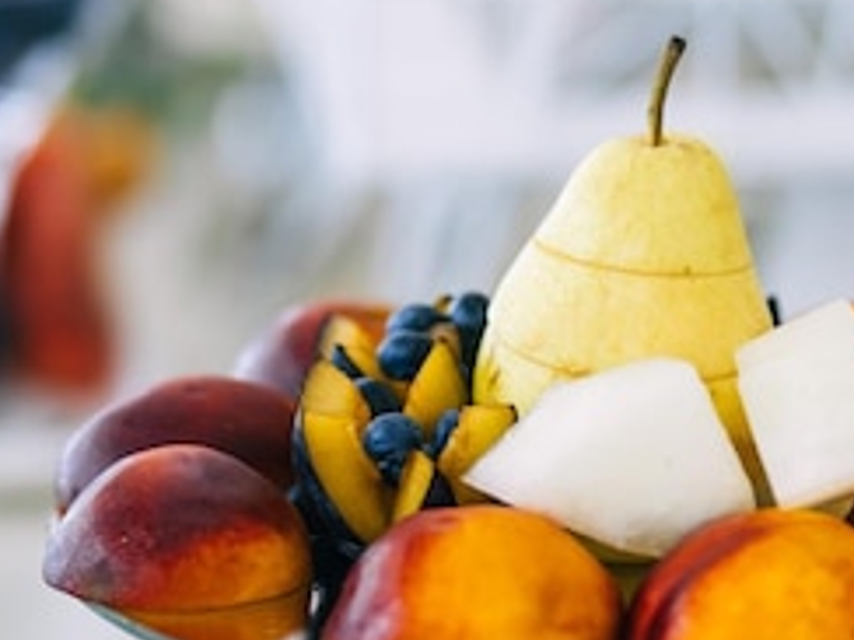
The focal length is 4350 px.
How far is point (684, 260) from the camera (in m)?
1.04
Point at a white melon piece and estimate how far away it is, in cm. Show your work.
Pixel: (621, 456)
Edge pixels: (474, 463), (736, 456)
Apparent size = √((736 - 474)² + (463 - 456)²) = 262 px
True size ≈ 6.1 cm
Depth = focal length × true size / apparent size = 4350 × 6.1 / 262 = 101.3 cm
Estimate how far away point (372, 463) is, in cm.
102.8
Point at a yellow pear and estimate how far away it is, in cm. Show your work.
Pixel: (631, 274)
Edge pixels: (519, 410), (722, 162)
Apparent size = √((722 - 519)² + (410 - 162)²) = 320 px
True size ≈ 7.6 cm
Depth = focal length × true size / apparent size = 4350 × 7.6 / 320 = 103.3 cm
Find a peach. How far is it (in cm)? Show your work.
Pixel: (477, 599)
Edge pixels: (337, 596), (621, 603)
Apparent size = √((621 - 337)² + (603 - 596)²) = 284 px
True size ≈ 6.3 cm
Depth = focal length × true size / apparent size = 4350 × 6.3 / 284 = 96.5 cm
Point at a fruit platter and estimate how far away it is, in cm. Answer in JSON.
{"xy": [614, 484], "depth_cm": 100.2}
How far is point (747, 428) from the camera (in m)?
1.04
